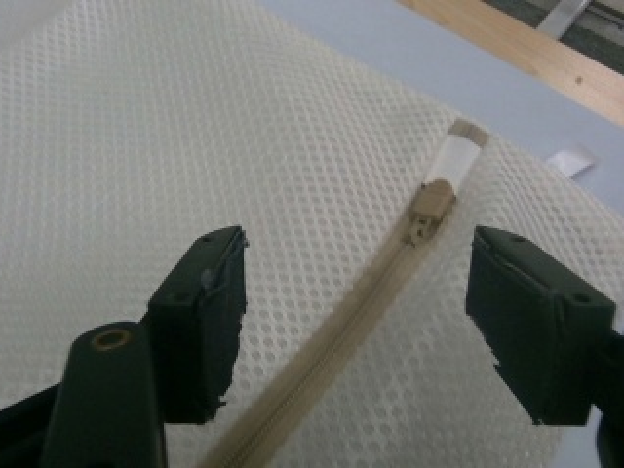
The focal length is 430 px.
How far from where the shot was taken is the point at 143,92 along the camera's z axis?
0.526 ft

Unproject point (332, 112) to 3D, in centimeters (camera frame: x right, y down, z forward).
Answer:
(0.8, -4.6, 15.9)

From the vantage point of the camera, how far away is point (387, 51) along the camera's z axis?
183 millimetres

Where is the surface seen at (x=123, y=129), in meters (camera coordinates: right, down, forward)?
(-0.067, -0.037, 0.153)

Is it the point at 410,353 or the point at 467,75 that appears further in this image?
the point at 467,75

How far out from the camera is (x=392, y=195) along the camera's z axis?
0.146 metres

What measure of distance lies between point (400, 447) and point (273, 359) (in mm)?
41

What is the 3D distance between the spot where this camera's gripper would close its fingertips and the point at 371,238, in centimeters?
2.8

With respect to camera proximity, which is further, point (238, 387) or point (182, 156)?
point (182, 156)

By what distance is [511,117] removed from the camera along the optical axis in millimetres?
172

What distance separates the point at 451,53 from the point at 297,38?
6.9cm

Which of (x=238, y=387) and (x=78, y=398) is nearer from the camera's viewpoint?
(x=78, y=398)

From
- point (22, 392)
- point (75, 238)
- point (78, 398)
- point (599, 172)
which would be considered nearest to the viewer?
point (78, 398)

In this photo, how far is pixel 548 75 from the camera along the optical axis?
20.6 cm

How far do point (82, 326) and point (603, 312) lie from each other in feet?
0.410

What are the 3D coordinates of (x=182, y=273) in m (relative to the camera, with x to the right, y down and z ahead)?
(-0.023, 0.007, 0.077)

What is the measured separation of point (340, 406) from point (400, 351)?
0.023 meters

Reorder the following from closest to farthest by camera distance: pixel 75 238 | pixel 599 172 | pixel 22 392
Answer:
pixel 22 392, pixel 75 238, pixel 599 172

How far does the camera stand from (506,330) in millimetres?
83

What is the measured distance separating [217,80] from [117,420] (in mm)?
140

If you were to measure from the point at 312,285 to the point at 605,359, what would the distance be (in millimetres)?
79

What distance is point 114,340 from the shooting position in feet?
0.214

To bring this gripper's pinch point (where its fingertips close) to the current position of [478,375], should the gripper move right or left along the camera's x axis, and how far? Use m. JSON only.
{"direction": "right", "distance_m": 0.036}

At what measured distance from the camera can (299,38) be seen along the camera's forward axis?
17.6 centimetres

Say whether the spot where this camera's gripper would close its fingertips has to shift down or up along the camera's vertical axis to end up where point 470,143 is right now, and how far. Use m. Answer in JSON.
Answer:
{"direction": "up", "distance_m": 0.040}

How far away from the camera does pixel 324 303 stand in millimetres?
128

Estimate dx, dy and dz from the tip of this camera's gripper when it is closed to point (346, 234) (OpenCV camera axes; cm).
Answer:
(0.0, -0.6, 2.6)
